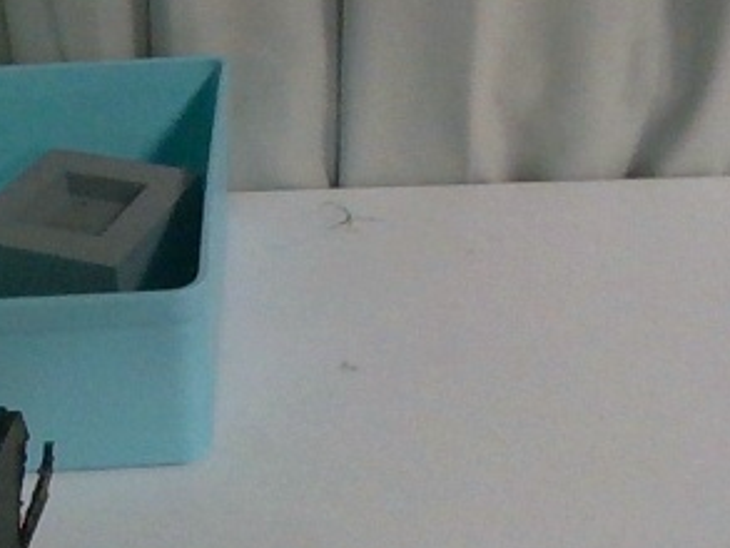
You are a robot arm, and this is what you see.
Q: Does pixel (115, 212) fall at a range of less than 30 centimeters from the camera? Return a boolean.
A: false
Q: Tell me the distance between pixel (424, 21) and the boxed cube at (78, 222). Report lengths in centimetres.
A: about 22.8 centimeters
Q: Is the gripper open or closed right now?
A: It's not possible to tell, because too little of the gripper is in view.
Q: Determine whether the boxed cube at (78, 222) or pixel (479, 38) is closer to the camera.
A: the boxed cube at (78, 222)
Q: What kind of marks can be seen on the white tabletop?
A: A thin, curved scribble-like mark and a small smudge
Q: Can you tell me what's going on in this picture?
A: A teal bin holding a grey block with a square recess sits on a white surface in front of a pale curtain, with a dark object poking in at the lower left corner.
